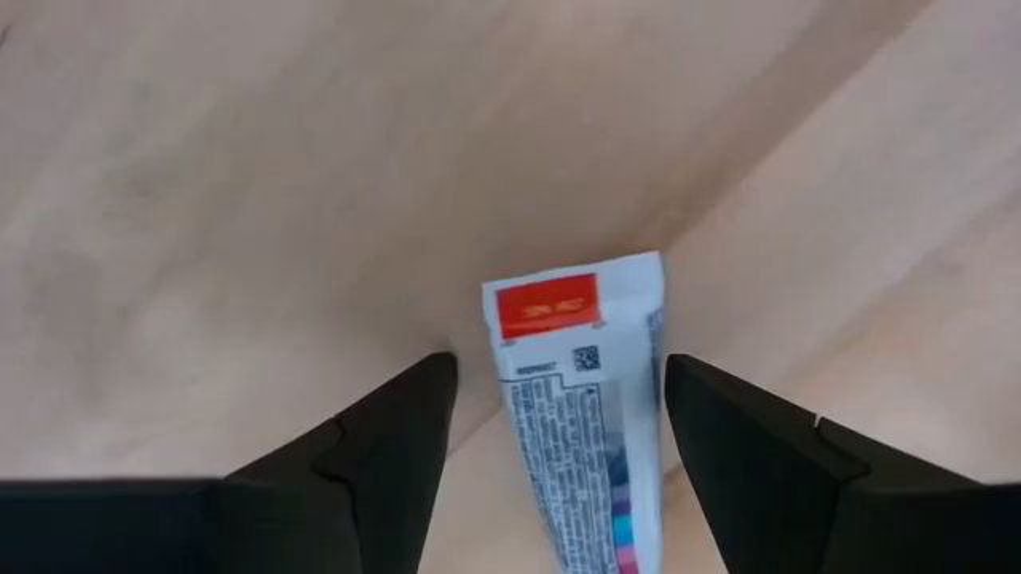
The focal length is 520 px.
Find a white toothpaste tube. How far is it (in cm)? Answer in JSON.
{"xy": [571, 316], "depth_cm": 9.4}
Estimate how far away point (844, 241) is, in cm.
10.6
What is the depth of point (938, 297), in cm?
11.5
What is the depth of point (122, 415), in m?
0.105
